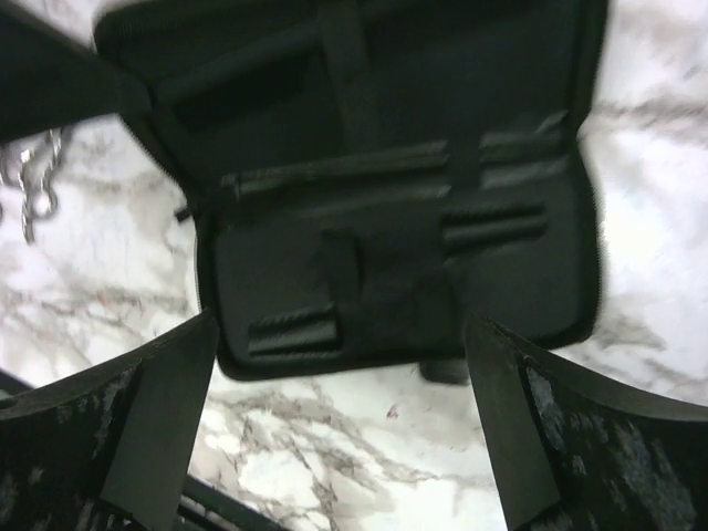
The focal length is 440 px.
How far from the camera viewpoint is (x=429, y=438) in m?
0.26

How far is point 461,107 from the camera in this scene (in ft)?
0.71

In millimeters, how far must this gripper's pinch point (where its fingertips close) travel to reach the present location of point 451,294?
110

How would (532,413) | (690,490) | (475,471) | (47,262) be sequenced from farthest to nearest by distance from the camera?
(47,262) → (475,471) → (532,413) → (690,490)

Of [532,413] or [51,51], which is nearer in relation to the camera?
[532,413]

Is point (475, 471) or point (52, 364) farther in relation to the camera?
point (52, 364)

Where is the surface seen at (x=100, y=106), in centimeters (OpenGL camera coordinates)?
(-11.8, 7.4, -19.8)

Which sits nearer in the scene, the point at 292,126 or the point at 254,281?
the point at 292,126

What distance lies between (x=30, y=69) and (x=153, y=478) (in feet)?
0.57

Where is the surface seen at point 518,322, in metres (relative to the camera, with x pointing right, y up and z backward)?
(0.088, -0.030, -0.237)

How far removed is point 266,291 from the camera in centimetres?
26.1

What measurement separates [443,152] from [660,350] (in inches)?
6.21

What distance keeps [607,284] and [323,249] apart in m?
0.16

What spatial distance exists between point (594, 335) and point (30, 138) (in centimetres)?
29.3

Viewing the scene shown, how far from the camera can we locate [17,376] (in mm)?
336

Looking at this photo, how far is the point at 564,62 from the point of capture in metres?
0.20

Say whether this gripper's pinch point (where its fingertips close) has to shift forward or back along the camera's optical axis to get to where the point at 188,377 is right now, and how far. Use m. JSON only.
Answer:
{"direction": "back", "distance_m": 0.025}

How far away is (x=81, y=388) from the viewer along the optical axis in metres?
0.09

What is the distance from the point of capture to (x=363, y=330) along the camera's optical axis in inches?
9.96

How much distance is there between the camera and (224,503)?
30.3cm

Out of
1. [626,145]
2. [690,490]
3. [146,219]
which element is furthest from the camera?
[146,219]

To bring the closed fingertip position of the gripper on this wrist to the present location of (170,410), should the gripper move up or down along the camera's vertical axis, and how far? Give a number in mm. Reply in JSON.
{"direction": "down", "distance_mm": 18}

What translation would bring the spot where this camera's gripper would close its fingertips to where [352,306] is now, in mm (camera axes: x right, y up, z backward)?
(3, -3, -104)

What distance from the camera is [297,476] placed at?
287 mm

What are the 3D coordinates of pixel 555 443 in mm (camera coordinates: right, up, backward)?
(38, -34, -83)

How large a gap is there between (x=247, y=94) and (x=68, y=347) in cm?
24.7

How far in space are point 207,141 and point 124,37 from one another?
5.7cm
